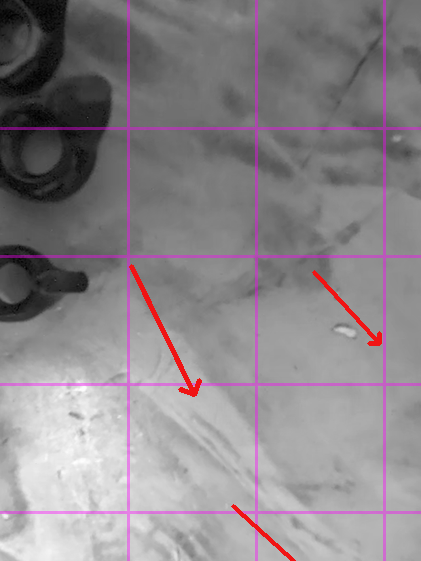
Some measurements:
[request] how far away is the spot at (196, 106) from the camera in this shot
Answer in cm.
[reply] 8.7
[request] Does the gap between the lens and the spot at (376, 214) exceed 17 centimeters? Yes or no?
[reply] no
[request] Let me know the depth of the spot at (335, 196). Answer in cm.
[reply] 8.3
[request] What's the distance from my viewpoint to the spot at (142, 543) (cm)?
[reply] 9.4
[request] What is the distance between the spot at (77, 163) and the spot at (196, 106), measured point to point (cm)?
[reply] 2.4
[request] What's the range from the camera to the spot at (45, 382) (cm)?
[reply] 9.6
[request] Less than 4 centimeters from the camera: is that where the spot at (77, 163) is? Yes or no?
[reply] no
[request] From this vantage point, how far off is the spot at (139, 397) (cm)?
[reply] 9.2
